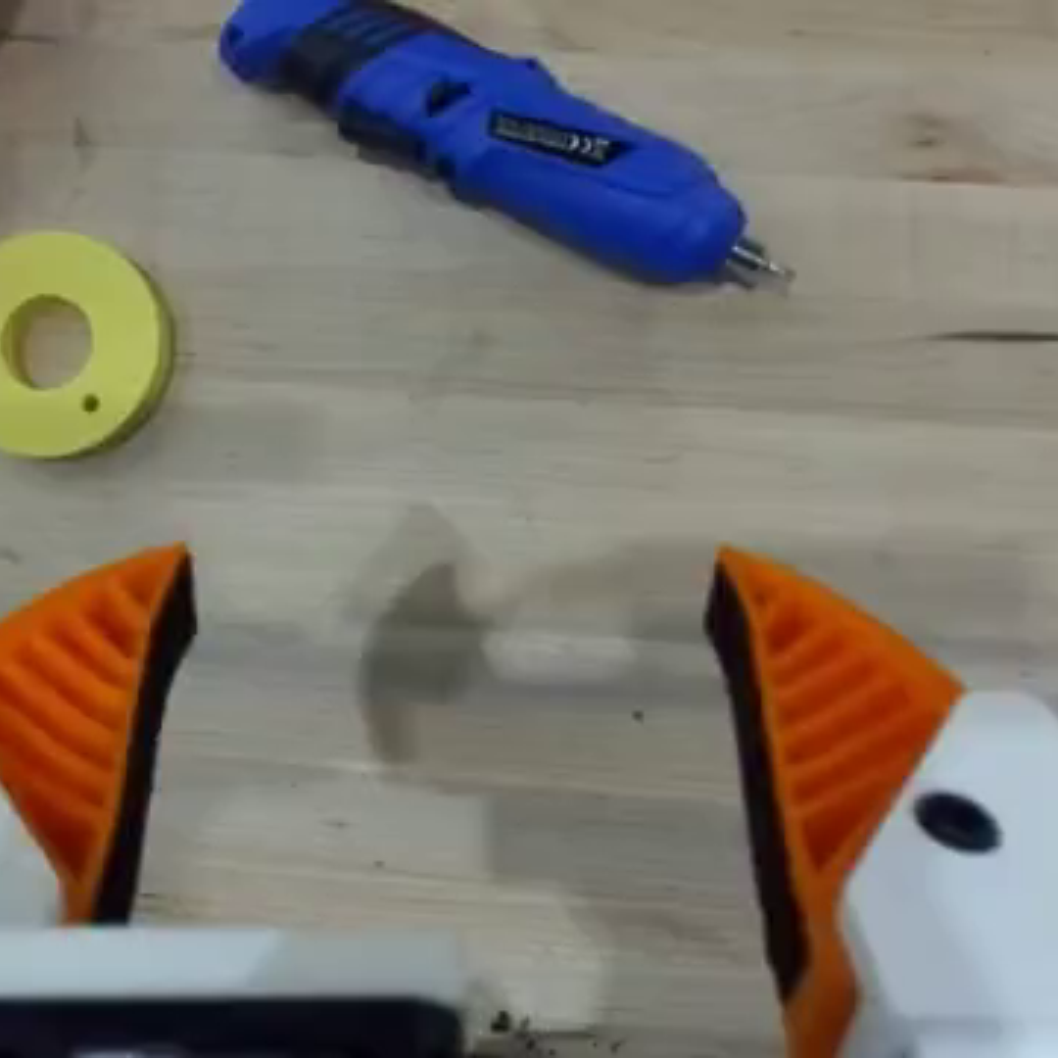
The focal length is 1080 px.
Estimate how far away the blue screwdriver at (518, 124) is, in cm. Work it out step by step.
Real size: about 5.2 cm
Opposite edges: (476, 205), (546, 72)
Apparent size = sqrt((546 - 476)^2 + (205 - 72)^2) = 150 px
Depth = focal length * real size / apparent size = 1080 * 5.2 / 150 = 37.4 cm
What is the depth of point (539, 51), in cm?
41.9
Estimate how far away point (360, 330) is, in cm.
41.7
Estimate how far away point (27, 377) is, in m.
0.42
